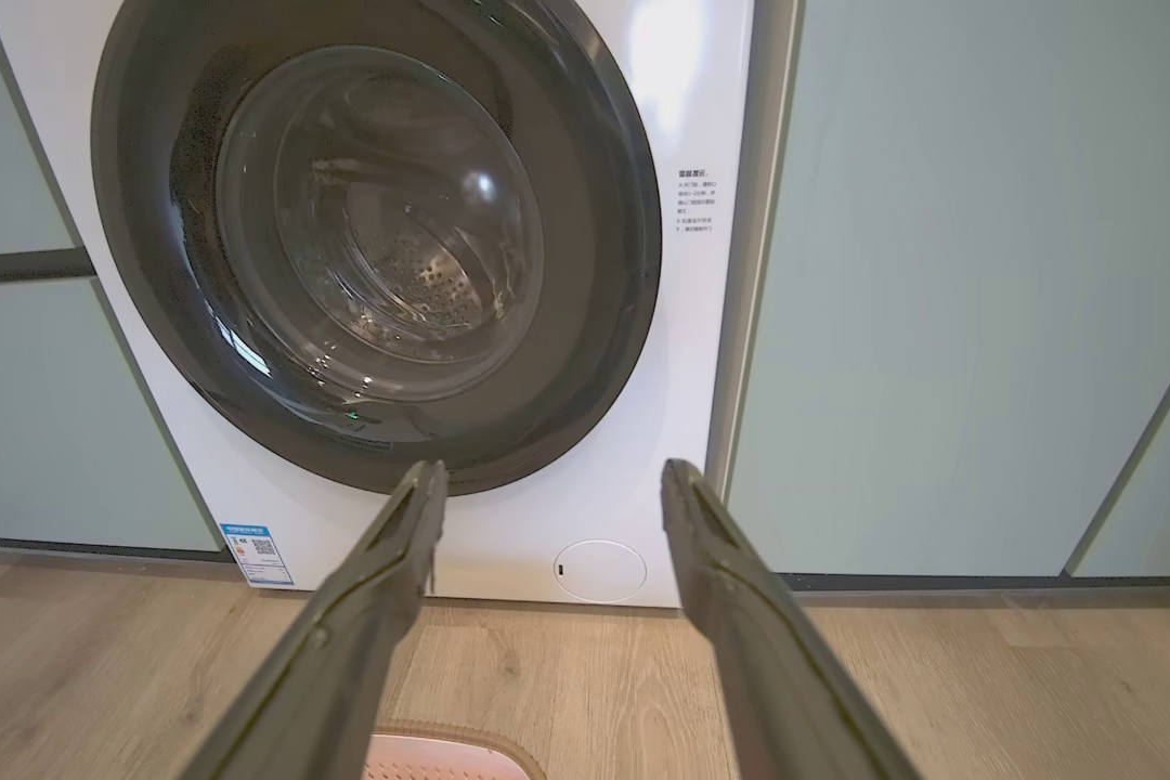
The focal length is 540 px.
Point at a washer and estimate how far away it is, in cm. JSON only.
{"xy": [399, 187], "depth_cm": 47.4}
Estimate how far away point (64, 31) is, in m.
0.410
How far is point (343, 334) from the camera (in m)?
0.550
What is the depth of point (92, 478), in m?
0.680
